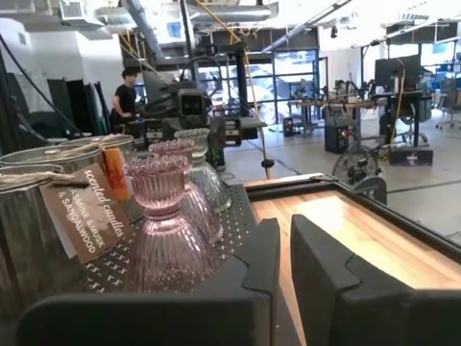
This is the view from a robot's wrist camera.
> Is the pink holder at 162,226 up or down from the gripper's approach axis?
It's down.
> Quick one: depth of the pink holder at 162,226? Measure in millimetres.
197 millimetres.
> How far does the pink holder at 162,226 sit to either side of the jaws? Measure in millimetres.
Best guess: 70 millimetres to the left.
